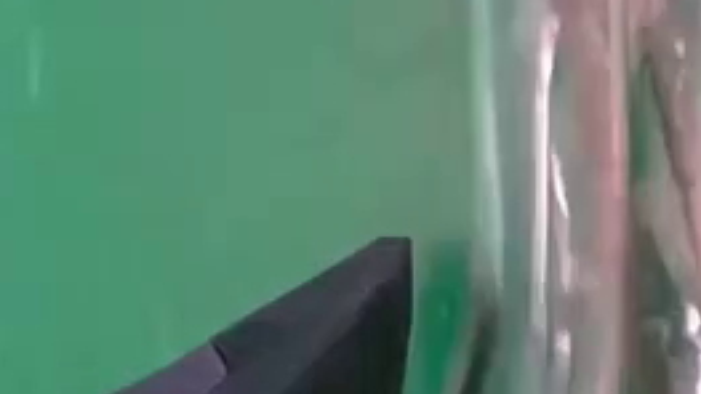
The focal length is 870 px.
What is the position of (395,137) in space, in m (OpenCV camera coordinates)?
(0.006, -0.008, 0.114)

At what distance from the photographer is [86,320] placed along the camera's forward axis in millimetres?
130

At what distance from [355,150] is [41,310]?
5.1 centimetres

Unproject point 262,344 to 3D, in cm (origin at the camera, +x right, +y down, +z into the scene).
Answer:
(-0.7, 1.3, 7.8)

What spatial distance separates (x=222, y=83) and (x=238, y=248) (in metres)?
0.023

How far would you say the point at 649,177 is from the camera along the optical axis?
9.7cm

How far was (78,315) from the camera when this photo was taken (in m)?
0.131

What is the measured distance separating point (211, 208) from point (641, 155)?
0.193 feet

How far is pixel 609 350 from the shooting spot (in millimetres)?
98

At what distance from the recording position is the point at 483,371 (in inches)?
4.24

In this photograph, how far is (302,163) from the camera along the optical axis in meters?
0.119

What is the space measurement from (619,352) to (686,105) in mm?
30

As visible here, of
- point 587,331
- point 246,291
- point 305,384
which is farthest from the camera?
point 246,291

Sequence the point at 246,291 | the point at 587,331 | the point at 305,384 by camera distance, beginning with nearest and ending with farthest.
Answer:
1. the point at 305,384
2. the point at 587,331
3. the point at 246,291

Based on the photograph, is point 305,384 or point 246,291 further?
point 246,291

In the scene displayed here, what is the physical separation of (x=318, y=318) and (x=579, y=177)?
37 millimetres

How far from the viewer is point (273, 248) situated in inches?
4.73

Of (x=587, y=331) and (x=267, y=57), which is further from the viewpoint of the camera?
(x=267, y=57)

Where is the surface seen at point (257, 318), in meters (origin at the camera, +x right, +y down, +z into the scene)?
(-0.008, 0.011, 0.084)

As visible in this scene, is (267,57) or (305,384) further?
(267,57)

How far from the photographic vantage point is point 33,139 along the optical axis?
0.135 meters

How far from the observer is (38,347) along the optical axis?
13.2 cm
